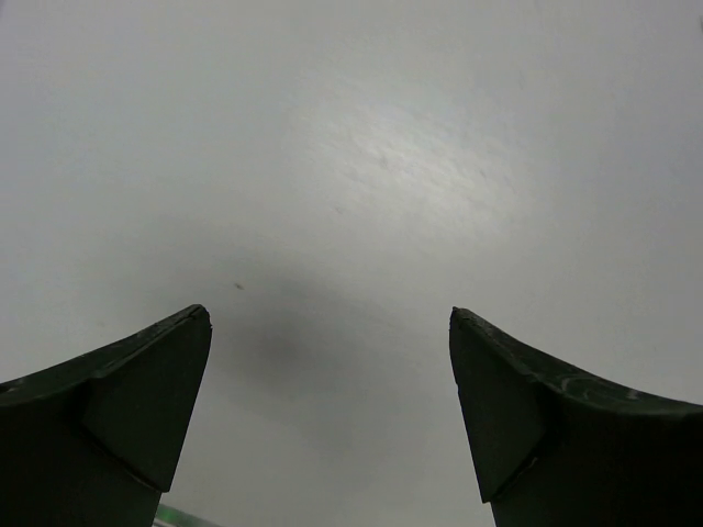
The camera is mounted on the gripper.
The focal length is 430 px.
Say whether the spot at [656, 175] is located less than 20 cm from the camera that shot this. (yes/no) No
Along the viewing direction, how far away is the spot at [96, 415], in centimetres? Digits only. 8.3
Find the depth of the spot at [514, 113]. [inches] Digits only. 13.1
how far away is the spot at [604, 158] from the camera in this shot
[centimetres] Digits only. 33.6
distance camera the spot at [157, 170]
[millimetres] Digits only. 344
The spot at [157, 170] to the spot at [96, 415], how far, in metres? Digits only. 0.299
